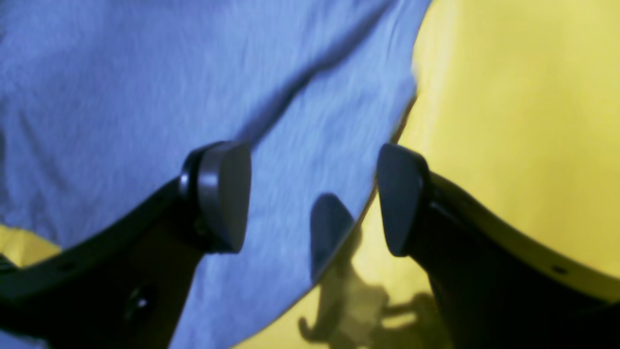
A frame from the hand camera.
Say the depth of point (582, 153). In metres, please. Around 0.169 metres
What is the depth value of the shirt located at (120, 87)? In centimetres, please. Around 26.8 centimetres
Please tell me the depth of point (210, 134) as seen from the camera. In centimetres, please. Around 23.5 centimetres
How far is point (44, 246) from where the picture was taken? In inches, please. Around 10.4 inches
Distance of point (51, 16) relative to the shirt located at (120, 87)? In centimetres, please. Around 16.8 centimetres
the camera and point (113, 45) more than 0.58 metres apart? No
